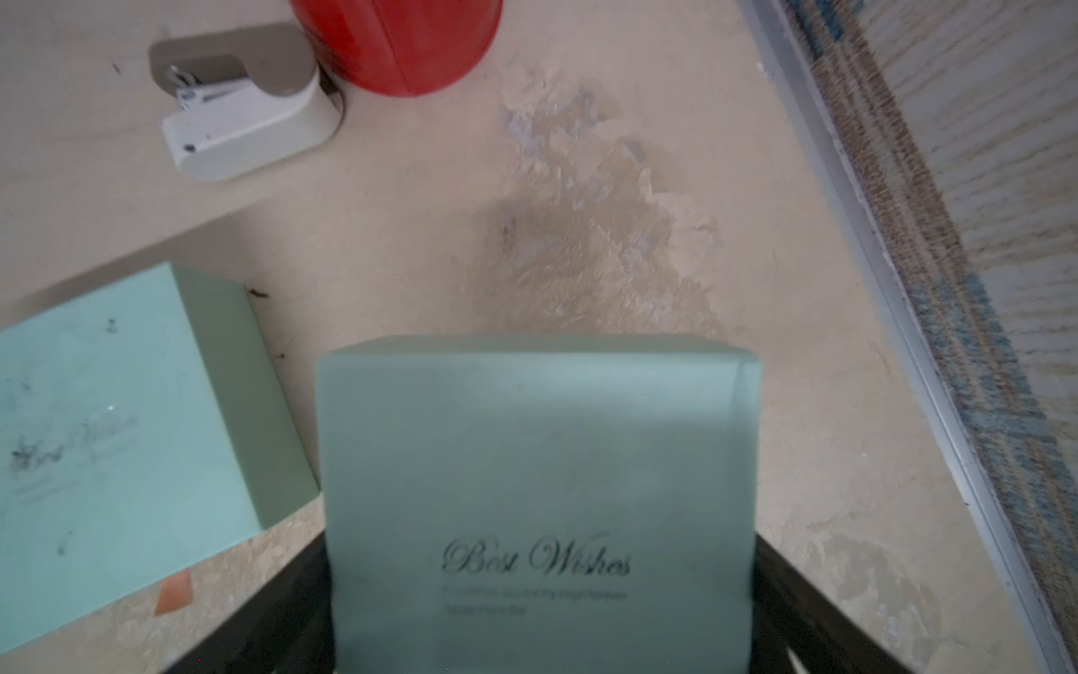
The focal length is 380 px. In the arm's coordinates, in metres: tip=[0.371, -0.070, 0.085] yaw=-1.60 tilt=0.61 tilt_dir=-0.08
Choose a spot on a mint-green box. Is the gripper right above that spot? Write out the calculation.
Mint-green box: pixel (155, 464)
Going straight down, the gripper lands at: (528, 485)
Offset right in the image ≈ -0.122 m
Offset up in the image ≈ 0.014 m
Image right, in the arm's axes = (cos(yaw), sin(yaw)) = (cos(-1.60), sin(-1.60)) = (-0.029, -1.000)
Image up, in the arm's axes = (-sin(yaw), cos(yaw)) = (1.000, -0.029)
Move = offset right · image right + offset up · image up = -0.122 · (-0.029, -1.000) + 0.014 · (1.000, -0.029) = (0.018, 0.122) m
Goal = tip + move = (0.371, -0.070) + (0.018, 0.122) = (0.389, 0.052) m
Distance to move = √(0.018² + 0.122²) = 0.123 m
Lined up (within 0.02 m)? 0.123 ≥ 0.02, so no
